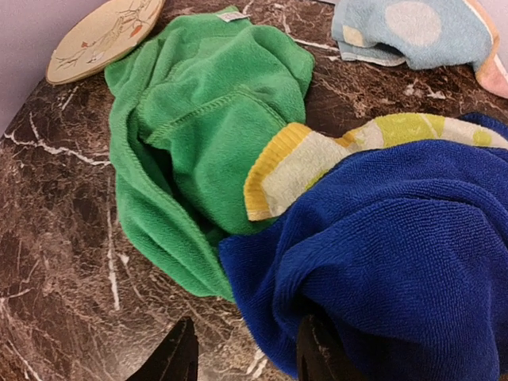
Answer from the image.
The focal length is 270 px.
[request] If the gripper's fingertips are the origin and the axes are the camera's (x right, y down, z forward), what are the tan round disc's coordinates in inches?
[reply] [-7.6, -11.0, 8.5]
